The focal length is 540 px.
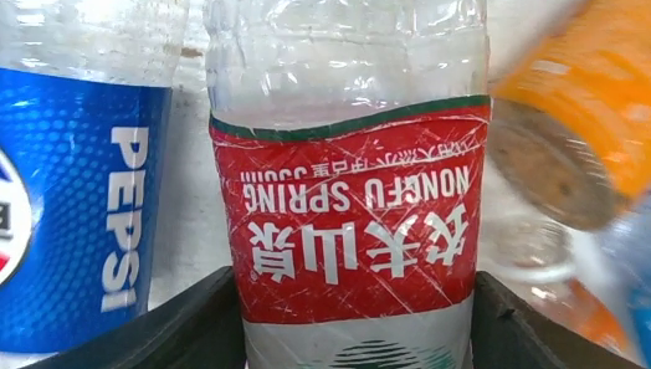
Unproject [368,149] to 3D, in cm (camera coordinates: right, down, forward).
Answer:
(0.8, -0.6, 10.1)

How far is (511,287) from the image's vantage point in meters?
0.190

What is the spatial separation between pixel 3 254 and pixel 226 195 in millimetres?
68

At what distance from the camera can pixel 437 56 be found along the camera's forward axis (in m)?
0.105

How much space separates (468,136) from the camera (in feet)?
0.355

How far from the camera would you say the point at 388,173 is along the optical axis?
102 mm

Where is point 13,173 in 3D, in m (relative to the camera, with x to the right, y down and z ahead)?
(-0.076, -0.002, 0.138)

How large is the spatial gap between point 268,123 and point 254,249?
0.026 metres

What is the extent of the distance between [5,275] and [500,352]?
0.124 meters

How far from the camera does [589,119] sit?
0.154m

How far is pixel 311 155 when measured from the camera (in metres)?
0.101

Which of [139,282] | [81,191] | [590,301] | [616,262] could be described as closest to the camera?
[81,191]

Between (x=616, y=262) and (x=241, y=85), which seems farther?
(x=616, y=262)

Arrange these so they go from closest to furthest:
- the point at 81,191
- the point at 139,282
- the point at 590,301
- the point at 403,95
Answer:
1. the point at 403,95
2. the point at 81,191
3. the point at 139,282
4. the point at 590,301

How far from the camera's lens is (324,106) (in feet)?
0.332

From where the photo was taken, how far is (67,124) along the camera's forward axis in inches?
5.48

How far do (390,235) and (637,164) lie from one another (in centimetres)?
9.6

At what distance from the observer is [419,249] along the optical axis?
107 mm

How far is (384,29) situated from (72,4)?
0.085 metres

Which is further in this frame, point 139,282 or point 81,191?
point 139,282

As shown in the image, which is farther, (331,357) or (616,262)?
(616,262)

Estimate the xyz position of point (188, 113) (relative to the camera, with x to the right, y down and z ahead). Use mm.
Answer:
(-48, -25, 196)

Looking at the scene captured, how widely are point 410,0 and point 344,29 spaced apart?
0.047ft
